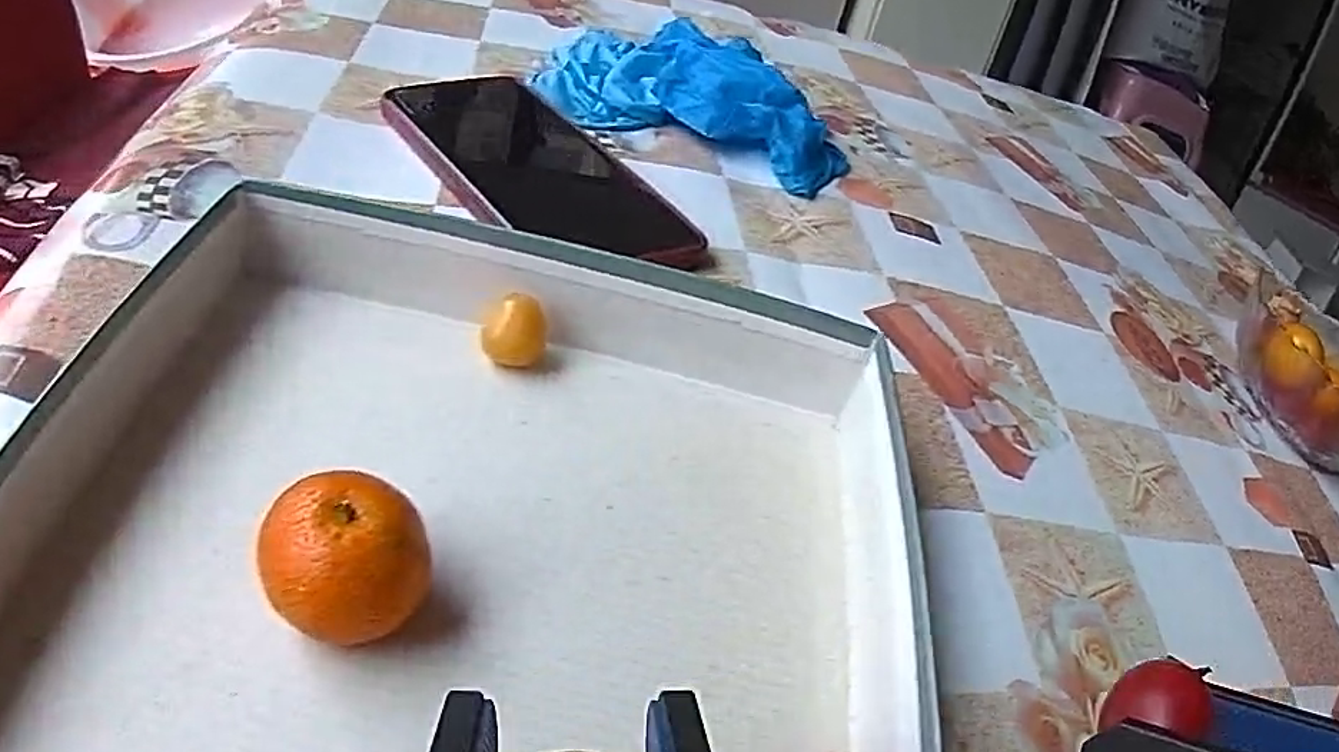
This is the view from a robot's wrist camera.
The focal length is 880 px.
Question: A rope from the camera is just long enough to reach the orange at <345, 542>. Would it reach the dark phone too?
Answer: No

Question: Would the orange at <345, 542> sit on the left once the photo is rotated through 180 degrees?
Answer: No

Question: Towing the dark phone and the orange at <345, 542> away from the lens together, is the dark phone the trailing one?
Answer: No

